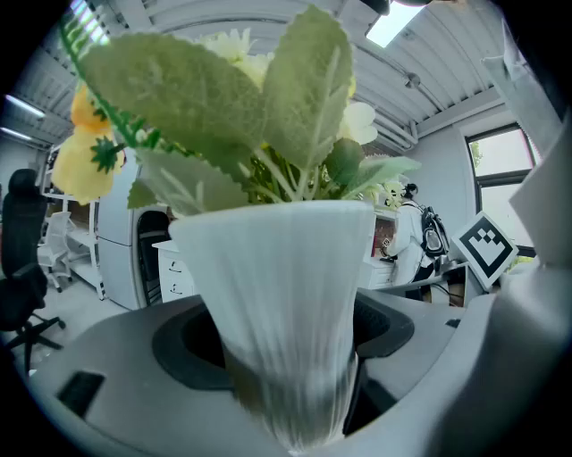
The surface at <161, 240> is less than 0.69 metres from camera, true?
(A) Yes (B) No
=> B
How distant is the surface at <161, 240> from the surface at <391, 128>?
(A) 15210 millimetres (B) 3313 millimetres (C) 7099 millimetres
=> B
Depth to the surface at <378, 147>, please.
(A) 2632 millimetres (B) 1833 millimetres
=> B
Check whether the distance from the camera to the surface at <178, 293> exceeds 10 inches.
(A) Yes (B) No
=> A
